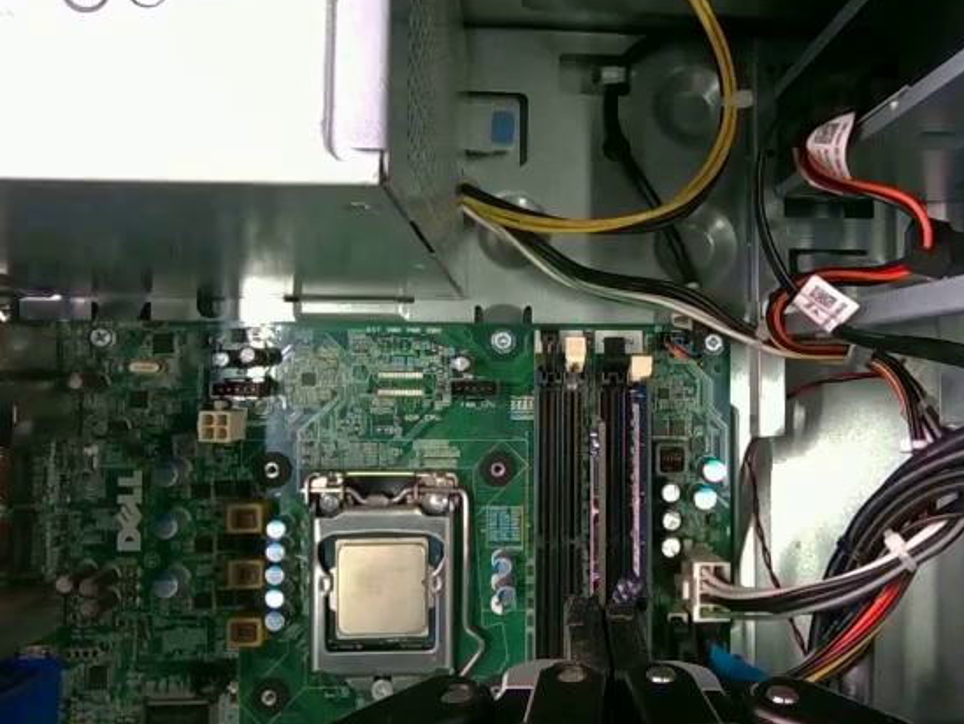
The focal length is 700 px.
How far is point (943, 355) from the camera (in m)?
0.181
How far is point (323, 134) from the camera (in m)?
0.096
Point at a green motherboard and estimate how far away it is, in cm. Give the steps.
Position in the image: (208, 475)
Endpoints: (21, 543), (733, 543)
Span in pixels = 733 − 21 = 712 px
Actual span ≈ 23.6 cm
Depth = focal length × actual span / span in pixels = 700 × 23.6 / 712 = 23.2 cm
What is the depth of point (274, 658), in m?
0.229
